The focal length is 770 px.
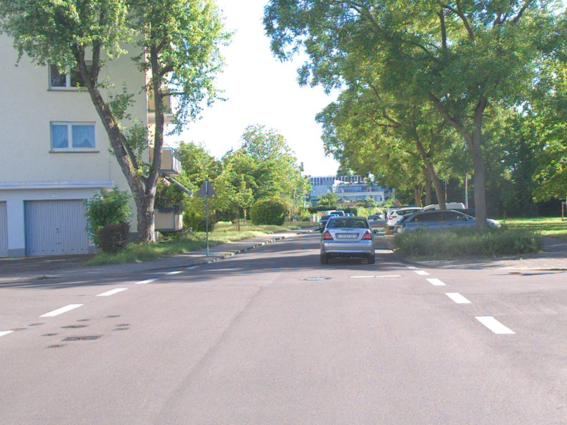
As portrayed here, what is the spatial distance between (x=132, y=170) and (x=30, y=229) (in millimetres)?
5205

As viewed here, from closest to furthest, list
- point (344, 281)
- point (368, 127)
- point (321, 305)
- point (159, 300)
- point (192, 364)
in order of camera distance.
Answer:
1. point (192, 364)
2. point (321, 305)
3. point (159, 300)
4. point (344, 281)
5. point (368, 127)

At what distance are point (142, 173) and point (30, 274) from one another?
1207cm

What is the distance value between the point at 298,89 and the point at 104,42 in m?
8.07

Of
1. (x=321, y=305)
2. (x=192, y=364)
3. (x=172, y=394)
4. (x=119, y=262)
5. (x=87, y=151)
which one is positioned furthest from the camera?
(x=87, y=151)

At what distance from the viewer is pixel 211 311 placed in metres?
12.6

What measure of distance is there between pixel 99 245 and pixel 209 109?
9412mm

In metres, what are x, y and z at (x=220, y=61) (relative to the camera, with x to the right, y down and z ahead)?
(-2.93, -6.72, 36.61)

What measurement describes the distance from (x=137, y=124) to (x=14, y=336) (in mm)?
27675

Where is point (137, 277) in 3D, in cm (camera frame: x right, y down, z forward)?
(-393, 169, 2138)

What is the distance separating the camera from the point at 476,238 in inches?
994

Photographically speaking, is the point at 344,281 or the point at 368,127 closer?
the point at 344,281

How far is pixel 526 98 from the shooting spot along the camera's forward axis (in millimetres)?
26870

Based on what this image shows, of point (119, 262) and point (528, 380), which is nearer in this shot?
point (528, 380)

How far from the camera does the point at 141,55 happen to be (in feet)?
125

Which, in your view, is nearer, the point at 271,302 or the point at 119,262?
the point at 271,302

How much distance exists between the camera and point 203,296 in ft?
49.6

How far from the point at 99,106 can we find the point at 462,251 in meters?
17.0

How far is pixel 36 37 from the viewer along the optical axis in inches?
1193

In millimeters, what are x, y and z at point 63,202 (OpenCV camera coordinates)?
(-8740, -367, 31804)

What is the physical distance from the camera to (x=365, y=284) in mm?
16063

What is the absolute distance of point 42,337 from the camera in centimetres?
1063

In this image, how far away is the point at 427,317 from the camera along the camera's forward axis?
36.2ft
